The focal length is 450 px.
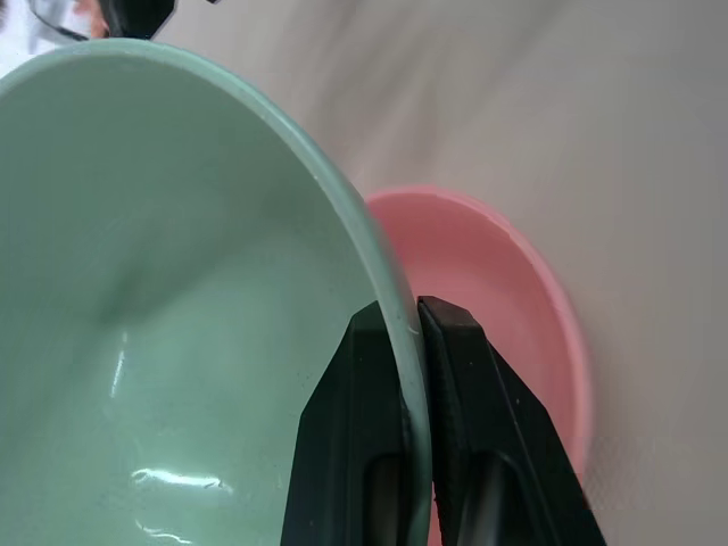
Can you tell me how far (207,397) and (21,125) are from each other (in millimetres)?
83

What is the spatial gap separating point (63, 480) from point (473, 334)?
0.14 m

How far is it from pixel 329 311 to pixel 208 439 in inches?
2.30

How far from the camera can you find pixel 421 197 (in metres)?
0.19

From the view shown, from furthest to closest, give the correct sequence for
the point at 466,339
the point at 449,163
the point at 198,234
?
1. the point at 449,163
2. the point at 198,234
3. the point at 466,339

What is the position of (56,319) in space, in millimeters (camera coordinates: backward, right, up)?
(-140, -97, -14)

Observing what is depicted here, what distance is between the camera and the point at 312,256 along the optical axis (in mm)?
108

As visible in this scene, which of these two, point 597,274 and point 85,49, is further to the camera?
point 597,274

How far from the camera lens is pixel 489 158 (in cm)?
19.6

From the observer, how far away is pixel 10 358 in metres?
0.14

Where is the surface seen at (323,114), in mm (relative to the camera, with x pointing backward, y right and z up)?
(-278, -25, 100)

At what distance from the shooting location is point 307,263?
0.11 meters

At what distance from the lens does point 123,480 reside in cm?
13.5

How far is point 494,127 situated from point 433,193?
4.4 centimetres

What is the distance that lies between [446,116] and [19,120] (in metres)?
0.17

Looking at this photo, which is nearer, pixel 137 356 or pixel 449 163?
pixel 137 356

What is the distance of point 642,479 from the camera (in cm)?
14.0

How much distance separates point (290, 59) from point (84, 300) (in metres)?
0.23

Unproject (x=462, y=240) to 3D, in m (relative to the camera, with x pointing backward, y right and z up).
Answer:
(-0.181, 0.039, 0.014)

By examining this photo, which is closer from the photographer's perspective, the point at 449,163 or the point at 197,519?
the point at 197,519

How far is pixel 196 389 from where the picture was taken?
0.13 metres

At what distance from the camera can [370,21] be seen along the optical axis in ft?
0.86

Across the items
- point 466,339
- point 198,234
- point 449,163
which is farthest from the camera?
point 449,163
